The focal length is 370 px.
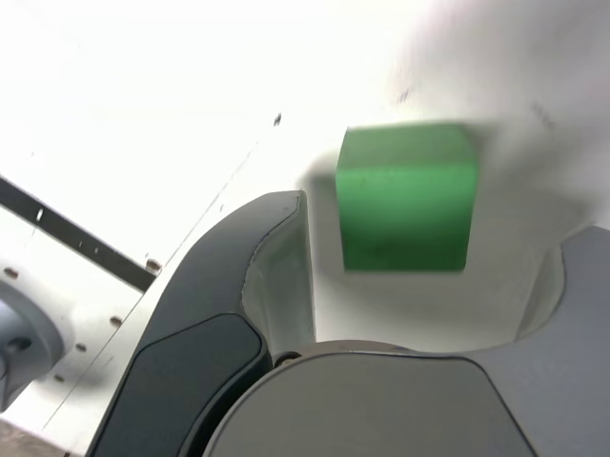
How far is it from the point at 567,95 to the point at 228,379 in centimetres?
13.8

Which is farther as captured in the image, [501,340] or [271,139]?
[501,340]

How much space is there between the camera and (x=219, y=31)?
0.13 meters

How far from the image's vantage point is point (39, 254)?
216 millimetres

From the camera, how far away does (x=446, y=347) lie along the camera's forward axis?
0.649 ft

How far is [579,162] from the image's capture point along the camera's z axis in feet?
0.44

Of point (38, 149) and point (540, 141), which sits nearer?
point (540, 141)

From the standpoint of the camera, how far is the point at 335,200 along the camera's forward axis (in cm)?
16.2

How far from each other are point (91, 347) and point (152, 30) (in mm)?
220

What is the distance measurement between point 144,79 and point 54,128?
2.15 inches

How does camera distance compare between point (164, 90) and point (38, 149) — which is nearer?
point (164, 90)

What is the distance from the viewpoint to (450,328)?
190mm

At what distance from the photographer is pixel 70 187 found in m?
0.18

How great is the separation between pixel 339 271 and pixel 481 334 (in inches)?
3.17

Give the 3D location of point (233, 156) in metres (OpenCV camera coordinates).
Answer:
(-0.029, -0.031, 0.159)

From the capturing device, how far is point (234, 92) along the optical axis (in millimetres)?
143

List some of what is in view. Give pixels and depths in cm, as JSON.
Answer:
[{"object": "matte green cube", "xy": [406, 199], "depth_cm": 11.0}]

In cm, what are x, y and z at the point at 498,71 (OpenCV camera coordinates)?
(6.6, -5.3, 12.4)
